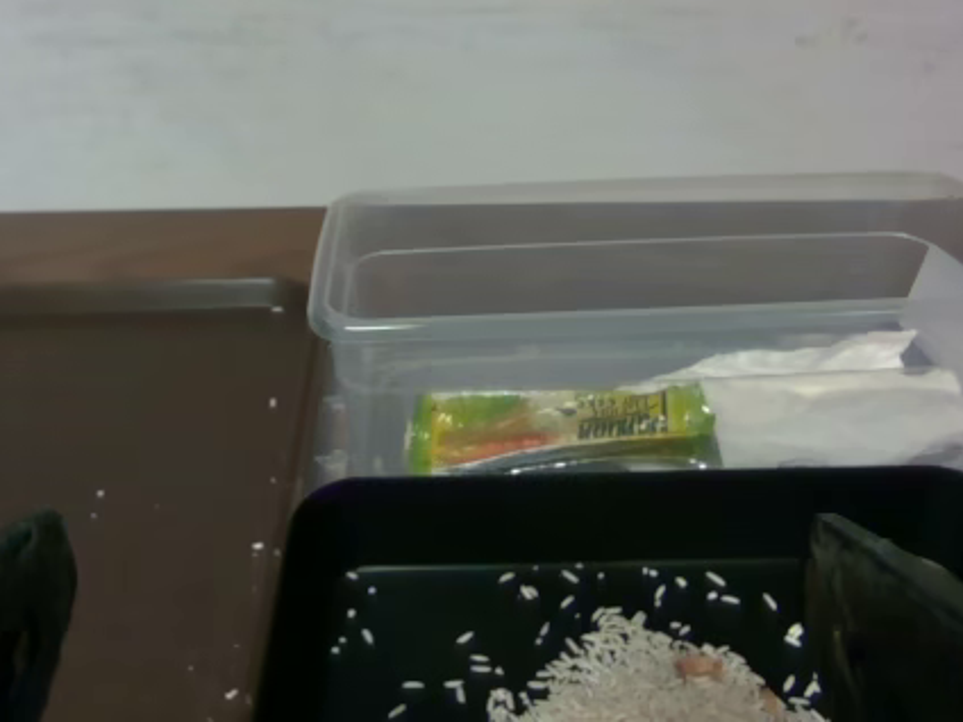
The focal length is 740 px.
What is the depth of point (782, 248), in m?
0.393
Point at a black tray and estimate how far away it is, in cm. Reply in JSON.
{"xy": [428, 536], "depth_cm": 29.1}
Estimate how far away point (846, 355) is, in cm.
36.2
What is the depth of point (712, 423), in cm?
32.7
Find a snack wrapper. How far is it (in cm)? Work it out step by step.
Position in the image: (500, 430)
Endpoints: (409, 432), (713, 425)
Size in pixels = √((713 - 409)² + (432 - 425)²) = 304 px
Actual size ≈ 13.5 cm
Depth = focal length · actual size / size in pixels = 740 · 13.5 / 304 = 32.9 cm
